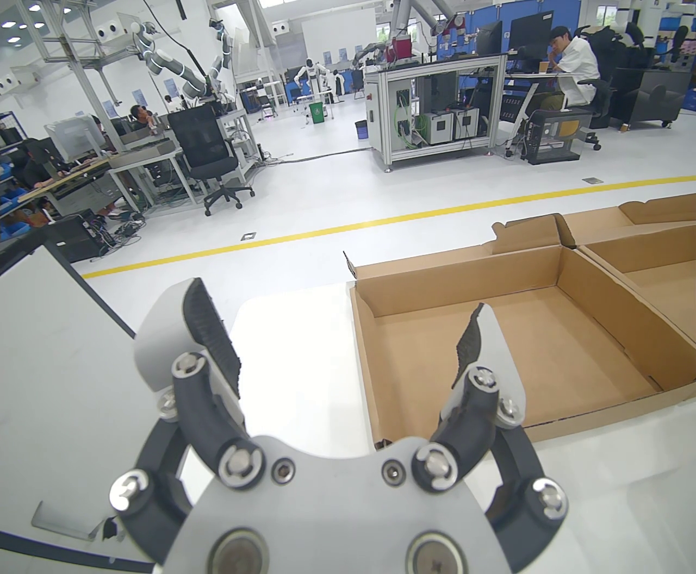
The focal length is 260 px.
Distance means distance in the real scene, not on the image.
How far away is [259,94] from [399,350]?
7.430 metres

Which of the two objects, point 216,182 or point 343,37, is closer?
point 216,182

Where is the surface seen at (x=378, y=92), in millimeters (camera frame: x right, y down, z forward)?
(391, -2008, 2552)

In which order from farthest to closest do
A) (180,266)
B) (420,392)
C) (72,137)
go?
(72,137) > (180,266) > (420,392)

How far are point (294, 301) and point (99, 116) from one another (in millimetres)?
4761

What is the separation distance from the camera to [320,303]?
0.464m

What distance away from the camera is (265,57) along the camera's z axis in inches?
208.69

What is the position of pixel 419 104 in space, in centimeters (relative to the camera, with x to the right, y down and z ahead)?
(91.4, -213.5, 288.6)

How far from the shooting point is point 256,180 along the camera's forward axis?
3575 millimetres

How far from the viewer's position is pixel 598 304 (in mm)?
319

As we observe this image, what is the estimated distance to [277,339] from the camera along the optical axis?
0.417 meters

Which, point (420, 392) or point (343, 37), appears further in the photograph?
point (343, 37)

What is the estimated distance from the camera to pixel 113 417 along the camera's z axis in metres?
0.475

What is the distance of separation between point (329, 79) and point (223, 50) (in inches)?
119.10

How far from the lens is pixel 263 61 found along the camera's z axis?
5.478 m

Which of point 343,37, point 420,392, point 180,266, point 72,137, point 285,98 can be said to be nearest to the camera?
point 420,392

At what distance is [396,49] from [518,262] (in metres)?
3.205

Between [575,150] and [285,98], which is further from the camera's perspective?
[285,98]

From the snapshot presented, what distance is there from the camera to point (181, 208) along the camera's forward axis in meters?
3.274

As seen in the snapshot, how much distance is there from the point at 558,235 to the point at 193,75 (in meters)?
3.853

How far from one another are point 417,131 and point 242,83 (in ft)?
16.370

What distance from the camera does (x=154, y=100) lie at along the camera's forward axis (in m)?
4.030

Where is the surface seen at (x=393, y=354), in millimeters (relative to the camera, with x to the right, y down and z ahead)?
(73, 86, 349)
